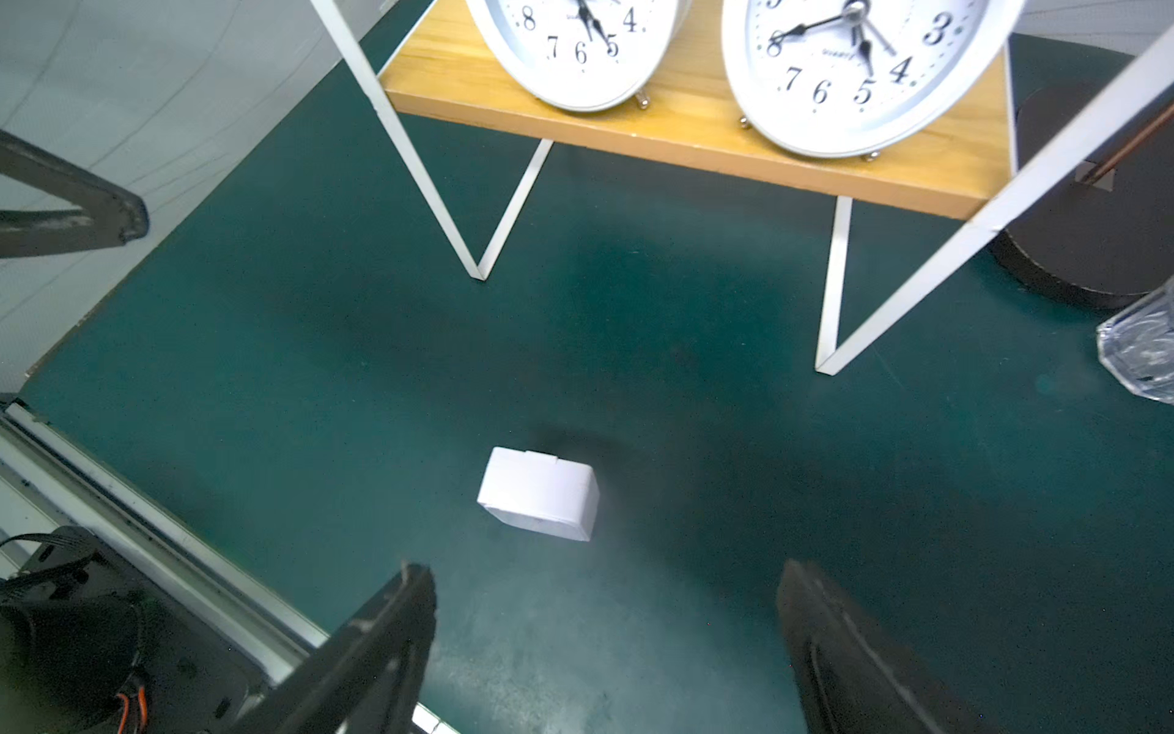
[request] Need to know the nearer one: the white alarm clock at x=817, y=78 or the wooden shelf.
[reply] The white alarm clock is closer to the camera.
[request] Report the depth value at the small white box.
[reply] The small white box sits about 9.1 in away.
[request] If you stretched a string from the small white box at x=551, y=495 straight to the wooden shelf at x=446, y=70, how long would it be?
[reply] Somewhere around 8.6 in.
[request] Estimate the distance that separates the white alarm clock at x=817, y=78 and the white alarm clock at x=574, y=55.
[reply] roughly 3.8 in
